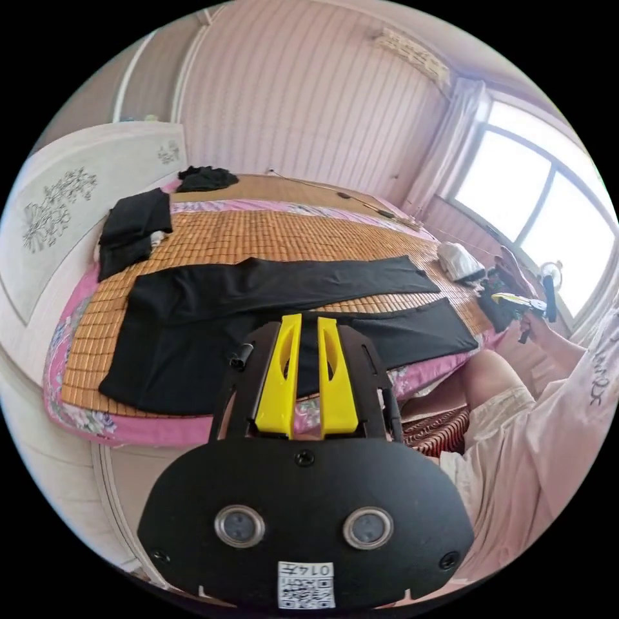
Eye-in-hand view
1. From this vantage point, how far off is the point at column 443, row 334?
Roughly 51.9 centimeters.
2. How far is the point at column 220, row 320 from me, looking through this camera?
Close to 36.1 centimeters.
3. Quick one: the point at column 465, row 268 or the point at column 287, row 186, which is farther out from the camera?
The point at column 287, row 186 is farther.
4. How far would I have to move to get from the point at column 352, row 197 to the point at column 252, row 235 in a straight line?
Just about 128.7 centimeters.
